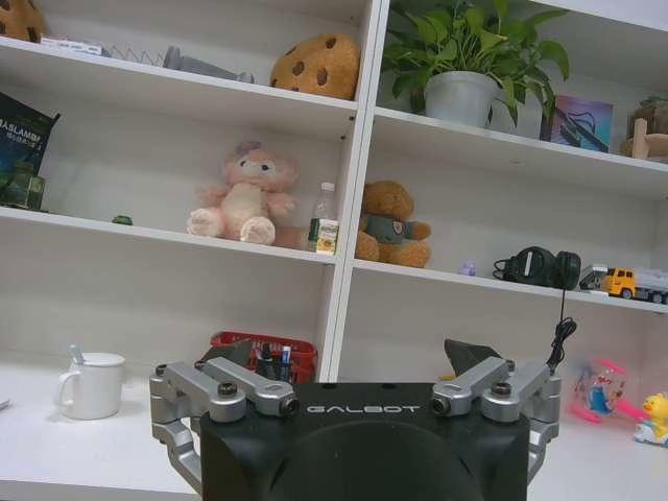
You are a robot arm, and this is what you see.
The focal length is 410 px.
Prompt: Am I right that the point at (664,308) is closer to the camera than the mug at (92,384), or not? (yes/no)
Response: No.

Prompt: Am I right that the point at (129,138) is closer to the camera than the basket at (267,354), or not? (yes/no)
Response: No.

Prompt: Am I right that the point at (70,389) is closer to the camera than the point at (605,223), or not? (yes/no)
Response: Yes.

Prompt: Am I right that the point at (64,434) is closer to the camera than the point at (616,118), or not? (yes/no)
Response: Yes.

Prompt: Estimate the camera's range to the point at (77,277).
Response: 1027 mm.

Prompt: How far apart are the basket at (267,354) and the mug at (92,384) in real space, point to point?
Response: 317 mm.

